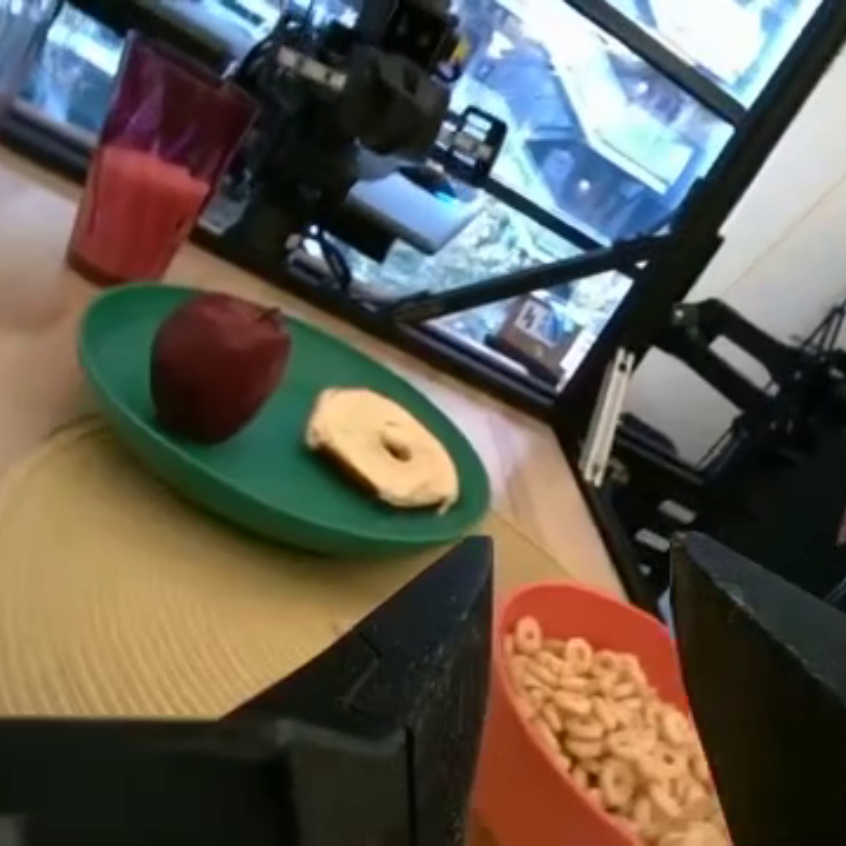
Input: Check whether the width of the small red apple is under 100 millimeters.
a. No b. Yes
Output: b.
Input: Can you tell how far the cup at pixel (179,118) is from the camera?
a. 484 millimeters b. 948 millimeters c. 1854 millimeters
Output: a.
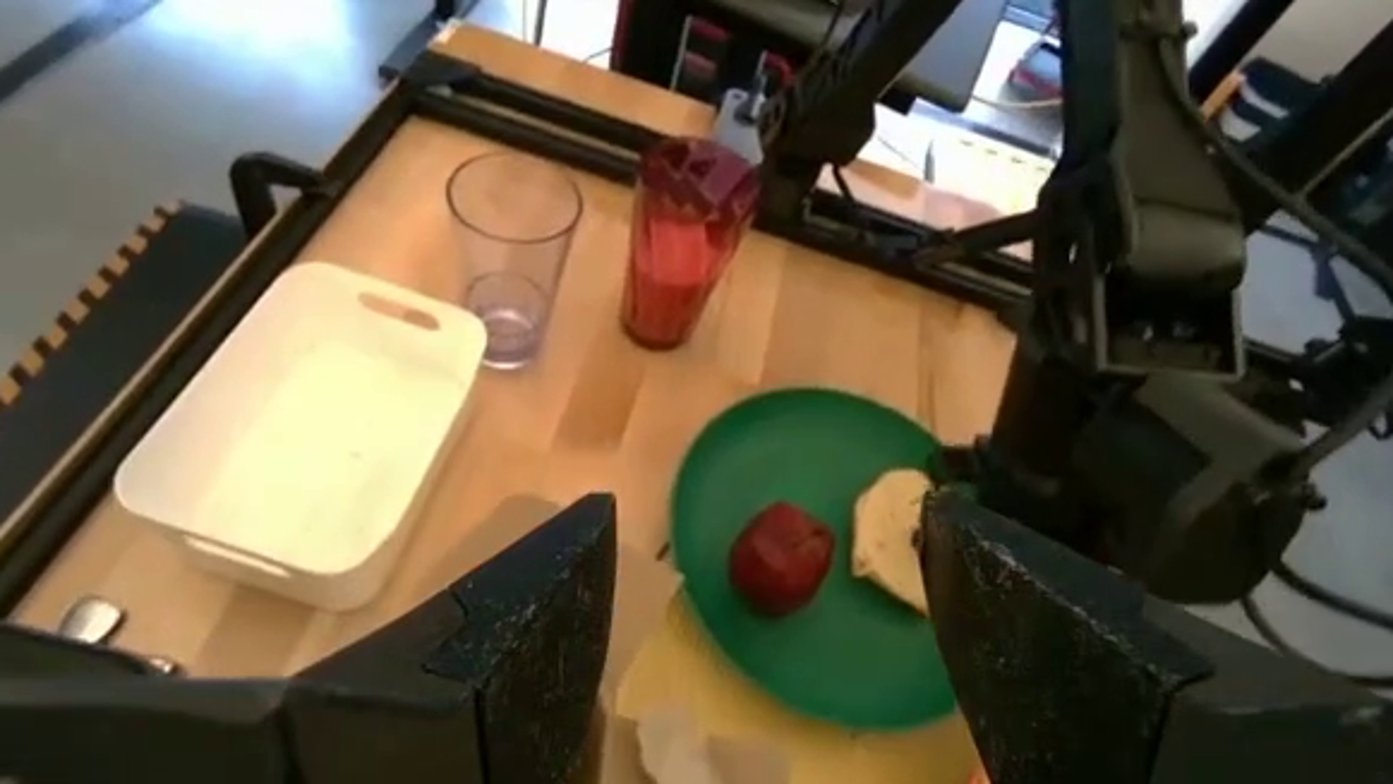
Input: Check whether the width of the cup at pixel (698,183) is under 40 millimeters.
a. Yes b. No
Output: b.
Input: Can you tell how far the cup at pixel (698,183) is from the camera?
a. 541 millimeters b. 1553 millimeters c. 917 millimeters d. 319 millimeters
Output: a.
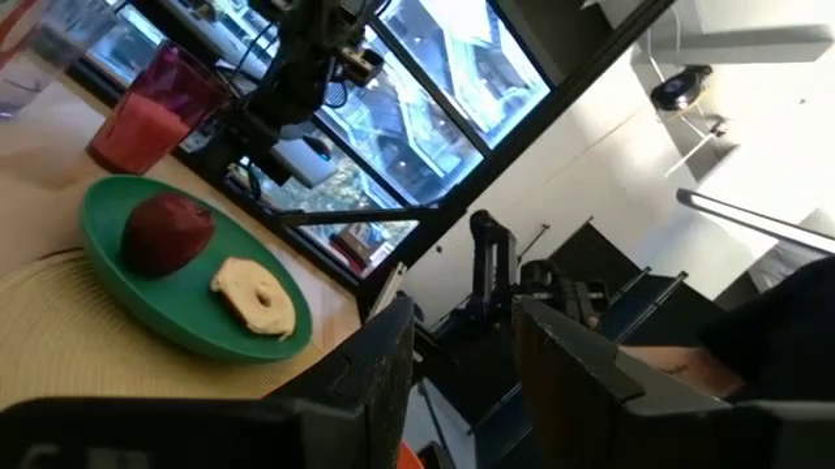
Input: Can you tell how far the cup at pixel (175,93) is from the camera?
a. 179 millimeters b. 291 millimeters c. 472 millimeters
Output: c.
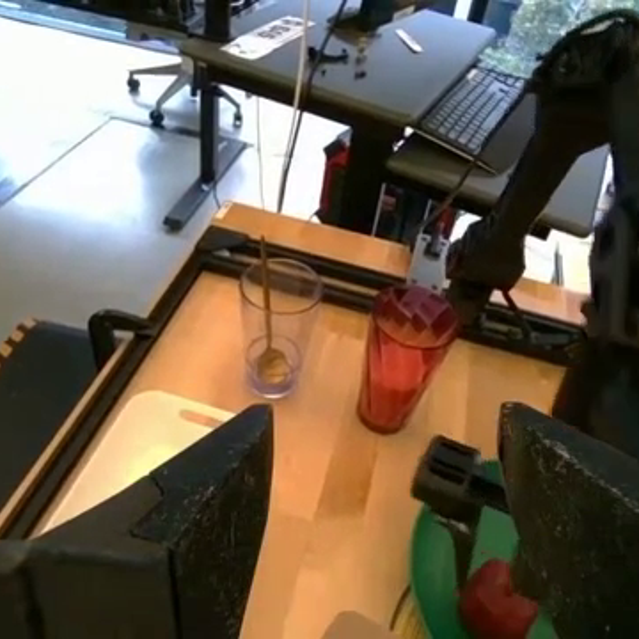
Input: Can you tell how far the cup at pixel (414,322) is from the camera?
a. 819 millimeters b. 411 millimeters c. 580 millimeters d. 291 millimeters
Output: c.
